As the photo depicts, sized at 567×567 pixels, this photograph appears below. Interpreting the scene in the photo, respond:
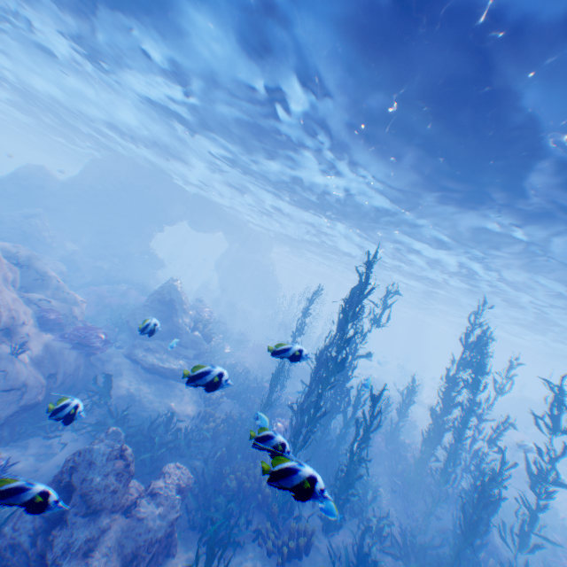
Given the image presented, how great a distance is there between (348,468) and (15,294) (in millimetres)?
12270

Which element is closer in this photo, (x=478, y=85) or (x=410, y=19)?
(x=410, y=19)

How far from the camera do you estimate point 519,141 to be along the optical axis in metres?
7.75

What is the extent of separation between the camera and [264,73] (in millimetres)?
9164

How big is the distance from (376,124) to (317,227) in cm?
1497

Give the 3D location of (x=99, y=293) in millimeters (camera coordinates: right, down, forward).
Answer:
(-14053, 779, 21672)

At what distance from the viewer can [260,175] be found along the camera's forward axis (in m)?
18.1

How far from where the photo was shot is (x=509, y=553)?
11594mm

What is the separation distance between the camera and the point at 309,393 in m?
9.48

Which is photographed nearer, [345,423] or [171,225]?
[345,423]

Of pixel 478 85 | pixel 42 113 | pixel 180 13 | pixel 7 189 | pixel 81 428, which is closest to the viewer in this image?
pixel 478 85

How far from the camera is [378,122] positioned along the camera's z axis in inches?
364

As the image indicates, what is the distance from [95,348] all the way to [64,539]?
7279mm

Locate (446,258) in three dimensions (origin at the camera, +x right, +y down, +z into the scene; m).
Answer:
(10.86, -1.68, 18.84)

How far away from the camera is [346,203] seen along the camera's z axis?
16.7 meters

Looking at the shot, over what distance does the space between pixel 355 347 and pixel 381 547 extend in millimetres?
6314

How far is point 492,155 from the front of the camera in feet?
28.3

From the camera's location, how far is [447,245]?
16750 mm

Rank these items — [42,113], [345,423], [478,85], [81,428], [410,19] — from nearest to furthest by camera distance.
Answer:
[410,19] → [478,85] → [81,428] → [345,423] → [42,113]

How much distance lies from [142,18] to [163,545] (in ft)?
48.1

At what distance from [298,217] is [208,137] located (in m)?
10.1

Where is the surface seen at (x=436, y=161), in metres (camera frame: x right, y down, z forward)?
(5.36, -4.27, 9.95)

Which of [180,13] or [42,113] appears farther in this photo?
[42,113]
